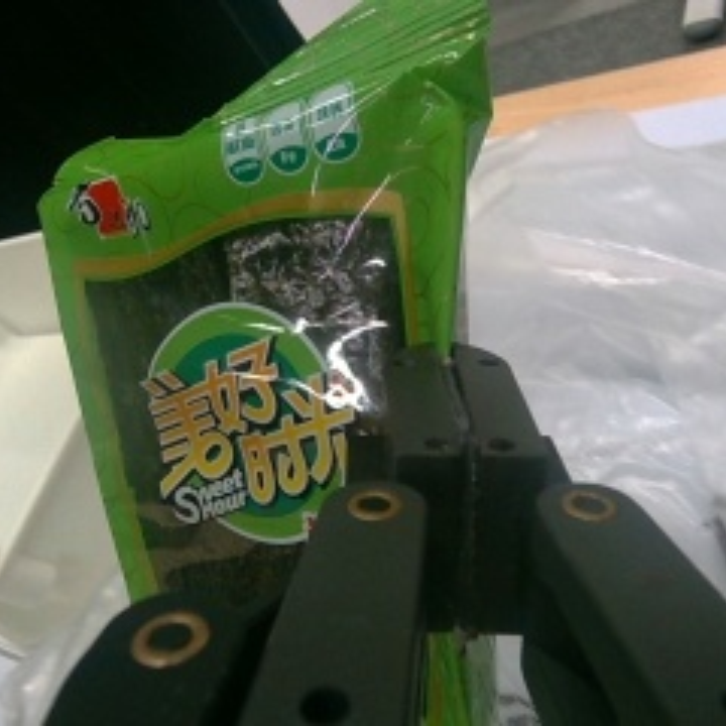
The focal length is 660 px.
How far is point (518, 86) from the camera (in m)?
1.46
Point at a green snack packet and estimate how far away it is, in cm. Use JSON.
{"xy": [255, 234], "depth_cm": 12.2}
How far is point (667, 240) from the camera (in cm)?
21.5
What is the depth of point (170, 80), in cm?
140.2
